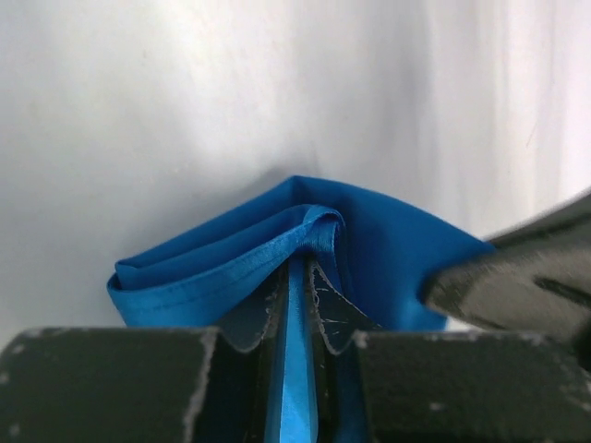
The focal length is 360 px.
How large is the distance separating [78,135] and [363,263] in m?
0.105

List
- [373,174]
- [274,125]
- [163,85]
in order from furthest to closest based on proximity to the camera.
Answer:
1. [373,174]
2. [274,125]
3. [163,85]

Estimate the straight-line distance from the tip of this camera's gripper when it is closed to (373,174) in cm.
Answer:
7.1

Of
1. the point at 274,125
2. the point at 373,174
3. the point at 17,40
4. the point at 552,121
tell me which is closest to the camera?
the point at 17,40

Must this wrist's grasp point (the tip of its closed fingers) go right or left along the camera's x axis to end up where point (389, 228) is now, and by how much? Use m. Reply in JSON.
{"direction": "right", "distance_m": 0.035}

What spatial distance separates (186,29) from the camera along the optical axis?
0.118 m

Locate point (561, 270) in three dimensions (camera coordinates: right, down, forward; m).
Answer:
(0.082, 0.015, 0.109)

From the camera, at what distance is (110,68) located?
0.347 feet

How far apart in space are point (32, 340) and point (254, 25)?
131 mm

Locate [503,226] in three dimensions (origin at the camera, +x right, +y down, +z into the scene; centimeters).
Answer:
(18.2, 0.5, 31.3)

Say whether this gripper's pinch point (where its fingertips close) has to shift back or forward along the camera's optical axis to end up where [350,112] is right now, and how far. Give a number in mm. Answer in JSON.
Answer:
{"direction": "forward", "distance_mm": 22}

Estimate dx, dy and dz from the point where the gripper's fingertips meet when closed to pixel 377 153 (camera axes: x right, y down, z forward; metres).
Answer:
(0.044, -0.053, 0.039)

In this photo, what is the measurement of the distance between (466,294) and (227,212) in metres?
0.088

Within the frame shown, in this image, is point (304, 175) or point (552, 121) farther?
point (552, 121)

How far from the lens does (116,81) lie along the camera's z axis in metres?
0.107

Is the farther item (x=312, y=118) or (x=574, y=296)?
(x=312, y=118)

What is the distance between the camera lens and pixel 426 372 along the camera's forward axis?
3.1 centimetres

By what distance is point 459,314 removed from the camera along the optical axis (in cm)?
12.0

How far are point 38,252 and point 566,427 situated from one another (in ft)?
0.388

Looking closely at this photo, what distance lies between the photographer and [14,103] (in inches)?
3.66

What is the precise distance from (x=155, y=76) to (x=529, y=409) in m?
0.123

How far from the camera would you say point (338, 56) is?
162 mm

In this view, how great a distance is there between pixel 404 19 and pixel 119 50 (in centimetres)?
14.8

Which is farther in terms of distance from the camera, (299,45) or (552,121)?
(552,121)

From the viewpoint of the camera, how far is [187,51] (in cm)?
11.9

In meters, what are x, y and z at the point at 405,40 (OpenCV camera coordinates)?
(0.058, -0.097, 0.191)

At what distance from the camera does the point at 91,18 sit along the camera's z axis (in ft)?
0.331
